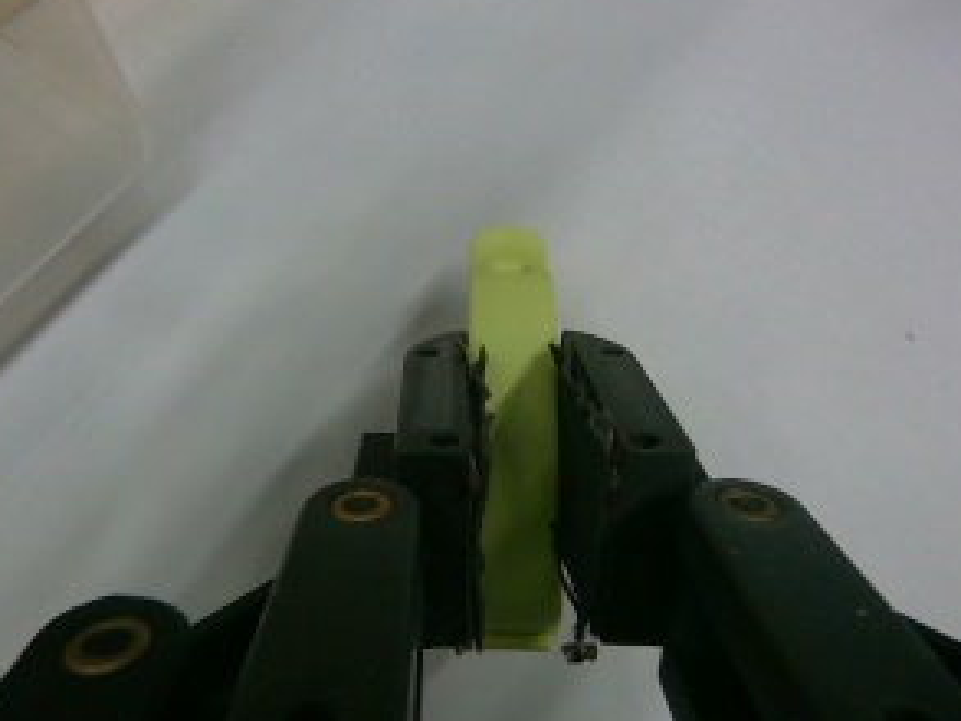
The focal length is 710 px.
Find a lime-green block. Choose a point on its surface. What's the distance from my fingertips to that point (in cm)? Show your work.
Where the fingertips would meet: pixel (506, 418), depth ≈ 11.4 cm
Lime-green block: pixel (510, 280), depth ≈ 9.5 cm
Ahead = object depth - fingertip depth = 9.5 - 11.4 = -1.9 cm
Right of the fingertips ≈ -0.1 cm
Down from the fingertips ≈ -2.0 cm
Total distance = sqrt(ahead^2 + right^2 + down^2) = sqrt((-1.9)^2 + (-0.1)^2 + (-2.0)^2) = 2.8 cm
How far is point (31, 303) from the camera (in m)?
0.139
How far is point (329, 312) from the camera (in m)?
0.140
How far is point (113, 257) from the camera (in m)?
0.143
